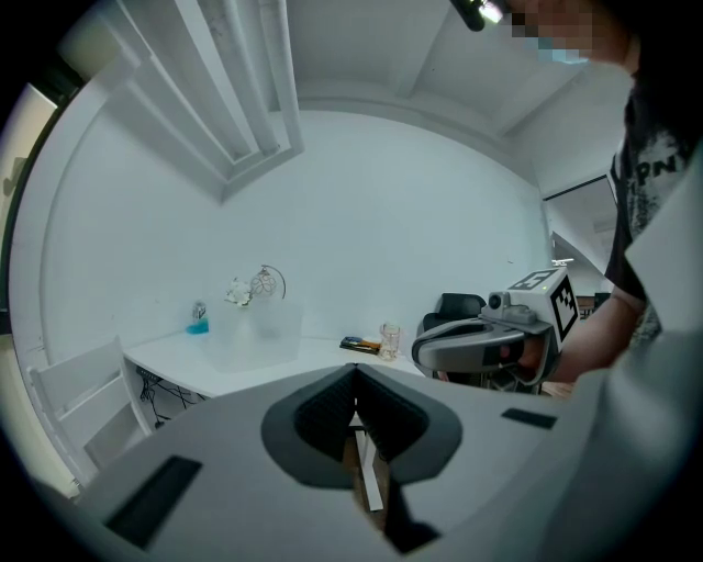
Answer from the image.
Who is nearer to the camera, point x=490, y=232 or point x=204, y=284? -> The nearer one is point x=204, y=284.
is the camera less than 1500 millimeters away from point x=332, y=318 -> yes
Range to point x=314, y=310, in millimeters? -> Around 946 millimeters.
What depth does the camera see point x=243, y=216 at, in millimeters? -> Looks like 908 millimeters.
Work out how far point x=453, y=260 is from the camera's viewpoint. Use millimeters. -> Point x=453, y=260 sits about 1025 millimeters away.
